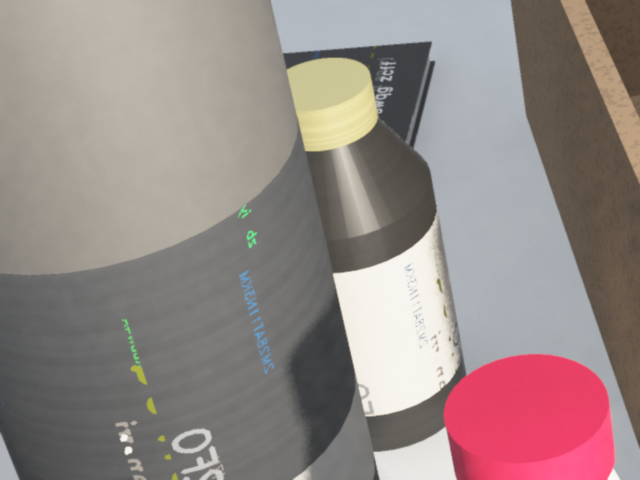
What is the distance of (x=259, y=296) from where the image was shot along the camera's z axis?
34.3cm

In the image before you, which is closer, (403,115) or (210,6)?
(210,6)

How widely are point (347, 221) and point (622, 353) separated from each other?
9.3cm

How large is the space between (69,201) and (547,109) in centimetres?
27.4

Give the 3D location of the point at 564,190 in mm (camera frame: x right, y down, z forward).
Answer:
(84, -17, 548)

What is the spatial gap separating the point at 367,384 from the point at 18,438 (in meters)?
0.14

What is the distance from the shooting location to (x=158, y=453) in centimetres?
35.1

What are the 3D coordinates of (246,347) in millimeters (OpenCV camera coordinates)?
(-16, 23, 345)

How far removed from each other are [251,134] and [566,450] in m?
0.10

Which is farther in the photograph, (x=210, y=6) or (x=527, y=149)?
(x=527, y=149)

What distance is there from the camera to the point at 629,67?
2.055 feet

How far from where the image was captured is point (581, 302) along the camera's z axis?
0.54m

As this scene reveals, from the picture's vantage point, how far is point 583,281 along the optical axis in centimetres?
54.3

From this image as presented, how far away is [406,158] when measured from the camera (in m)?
0.46

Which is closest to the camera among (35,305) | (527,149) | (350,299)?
(35,305)

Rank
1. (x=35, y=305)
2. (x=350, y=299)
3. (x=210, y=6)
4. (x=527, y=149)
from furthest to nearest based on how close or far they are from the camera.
(x=527, y=149), (x=350, y=299), (x=35, y=305), (x=210, y=6)

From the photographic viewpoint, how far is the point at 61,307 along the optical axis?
329 mm

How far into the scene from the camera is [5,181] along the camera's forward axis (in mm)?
312

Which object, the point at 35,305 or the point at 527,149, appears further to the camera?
the point at 527,149

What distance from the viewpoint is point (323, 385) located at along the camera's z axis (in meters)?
0.37

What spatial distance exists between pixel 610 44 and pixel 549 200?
2.92 inches

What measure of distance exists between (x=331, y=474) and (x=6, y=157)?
11.9cm

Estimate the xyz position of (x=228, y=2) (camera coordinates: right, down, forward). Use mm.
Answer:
(-18, -47, 315)
